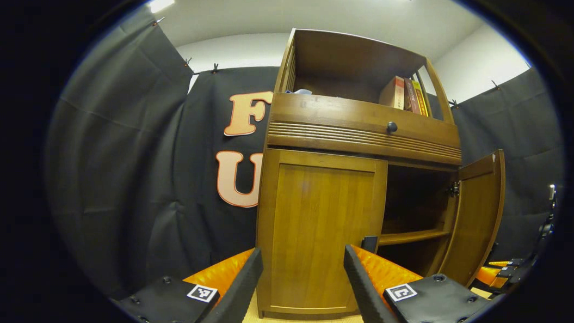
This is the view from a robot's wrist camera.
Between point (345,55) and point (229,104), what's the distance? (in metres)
Approximately 0.710 metres.
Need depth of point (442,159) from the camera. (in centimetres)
Approximately 33.4 centimetres.
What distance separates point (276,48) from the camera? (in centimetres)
Approximately 109.6 centimetres.
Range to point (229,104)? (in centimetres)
Approximately 95.9 centimetres.
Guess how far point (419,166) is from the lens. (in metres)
Approximately 0.350 metres.
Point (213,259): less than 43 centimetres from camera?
Nope.
